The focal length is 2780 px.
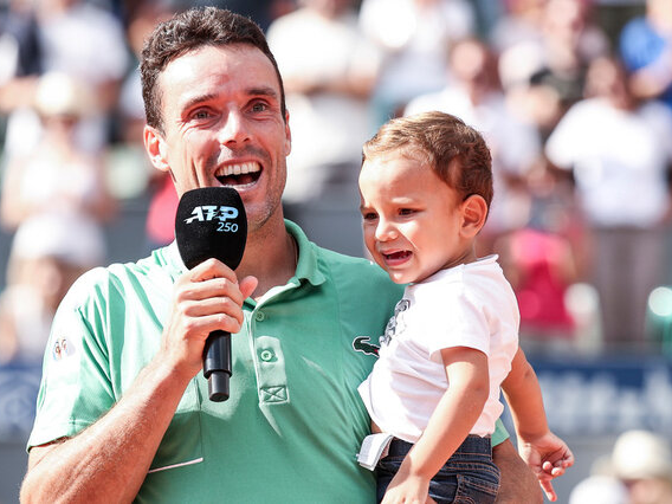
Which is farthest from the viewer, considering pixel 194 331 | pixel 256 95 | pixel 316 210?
pixel 316 210

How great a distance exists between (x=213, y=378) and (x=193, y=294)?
18 centimetres

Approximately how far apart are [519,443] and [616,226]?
11520mm

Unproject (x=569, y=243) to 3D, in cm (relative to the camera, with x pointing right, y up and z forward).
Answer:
(151, 6, 1795)

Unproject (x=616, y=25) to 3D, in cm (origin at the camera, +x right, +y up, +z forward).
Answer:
(216, 174, 2136)

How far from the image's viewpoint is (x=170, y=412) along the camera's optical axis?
219 inches

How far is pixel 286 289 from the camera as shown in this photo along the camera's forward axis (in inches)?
250

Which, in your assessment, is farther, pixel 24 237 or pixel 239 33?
pixel 24 237

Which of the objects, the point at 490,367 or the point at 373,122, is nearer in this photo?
the point at 490,367

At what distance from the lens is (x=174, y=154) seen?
6.62 meters

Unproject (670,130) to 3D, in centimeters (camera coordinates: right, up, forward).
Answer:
(224, 81, 1867)

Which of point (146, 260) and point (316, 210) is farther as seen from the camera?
point (316, 210)

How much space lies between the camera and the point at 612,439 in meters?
16.2

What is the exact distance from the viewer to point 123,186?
19874mm

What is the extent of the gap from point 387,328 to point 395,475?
1.84ft

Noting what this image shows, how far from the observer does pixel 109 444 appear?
5.53m

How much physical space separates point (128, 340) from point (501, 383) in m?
0.92

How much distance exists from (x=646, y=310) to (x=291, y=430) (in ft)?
41.2

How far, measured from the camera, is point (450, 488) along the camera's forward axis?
240 inches

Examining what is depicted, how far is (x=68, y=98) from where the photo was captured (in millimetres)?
18249

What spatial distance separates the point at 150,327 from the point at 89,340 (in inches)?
5.4

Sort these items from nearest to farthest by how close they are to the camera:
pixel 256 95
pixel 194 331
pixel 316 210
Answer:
pixel 194 331 < pixel 256 95 < pixel 316 210

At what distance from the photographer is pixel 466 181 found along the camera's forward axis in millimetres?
6281
